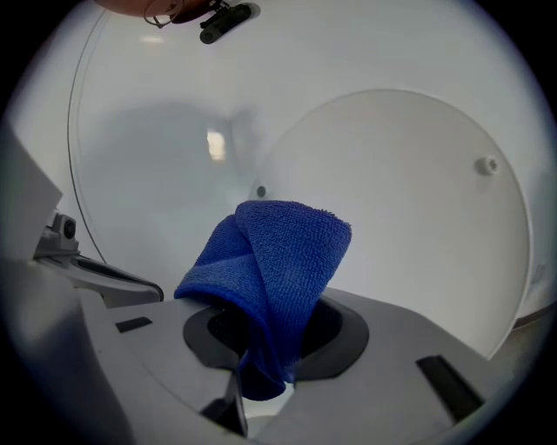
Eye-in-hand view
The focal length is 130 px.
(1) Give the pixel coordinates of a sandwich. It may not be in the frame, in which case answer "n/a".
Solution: n/a
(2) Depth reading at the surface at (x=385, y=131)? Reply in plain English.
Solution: The camera is 27.4cm from the surface at (x=385, y=131).
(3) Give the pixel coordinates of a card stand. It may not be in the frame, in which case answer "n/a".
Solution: n/a
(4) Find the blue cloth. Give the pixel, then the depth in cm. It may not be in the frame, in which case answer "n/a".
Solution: (x=271, y=279), 7.2cm
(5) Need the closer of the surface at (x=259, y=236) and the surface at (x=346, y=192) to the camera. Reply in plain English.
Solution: The surface at (x=259, y=236) is nearer.
